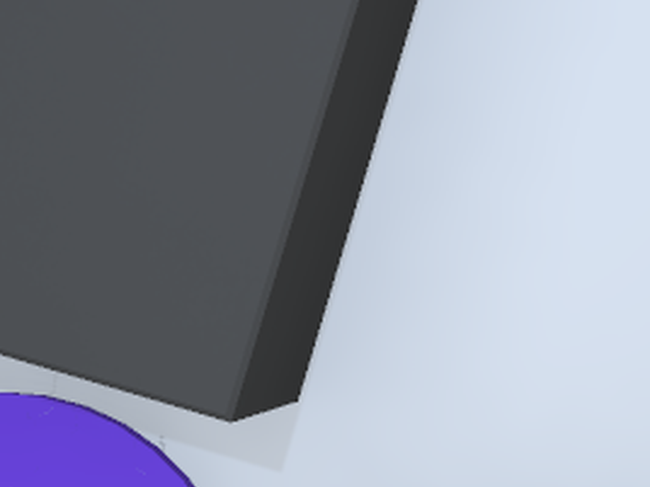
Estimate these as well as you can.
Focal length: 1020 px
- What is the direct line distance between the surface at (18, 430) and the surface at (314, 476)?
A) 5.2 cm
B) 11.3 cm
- A
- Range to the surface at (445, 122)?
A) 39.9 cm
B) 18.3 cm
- B
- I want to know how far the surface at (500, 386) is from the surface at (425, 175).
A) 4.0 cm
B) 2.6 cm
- A
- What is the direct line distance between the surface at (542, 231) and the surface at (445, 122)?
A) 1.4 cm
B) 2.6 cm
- B
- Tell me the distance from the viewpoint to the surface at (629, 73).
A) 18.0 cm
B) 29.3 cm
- A
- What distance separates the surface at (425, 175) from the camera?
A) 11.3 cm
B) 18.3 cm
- B
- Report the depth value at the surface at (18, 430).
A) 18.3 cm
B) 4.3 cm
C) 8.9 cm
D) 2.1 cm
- A
